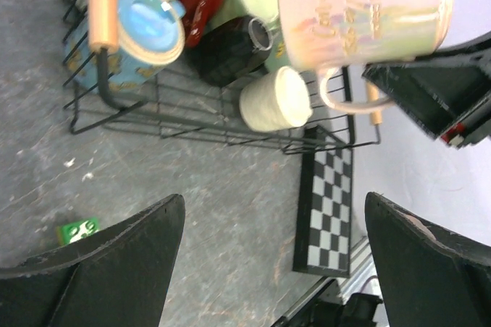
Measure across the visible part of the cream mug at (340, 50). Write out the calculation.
Real span ≈ 11.0 cm
Opposite edges: (286, 50), (434, 50)
Apparent span = 434 − 286 = 148 px
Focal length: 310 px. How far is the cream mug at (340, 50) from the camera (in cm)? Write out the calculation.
Depth = focal length × real span ÷ apparent span = 310 × 11.0 ÷ 148 = 23.0 cm
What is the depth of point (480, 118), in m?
0.238
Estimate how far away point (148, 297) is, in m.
0.107
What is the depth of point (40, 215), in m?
0.331
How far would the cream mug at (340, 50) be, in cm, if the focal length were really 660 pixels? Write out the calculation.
Depth = focal length × real span ÷ apparent span = 660 × 11.0 ÷ 148 = 49.1 cm
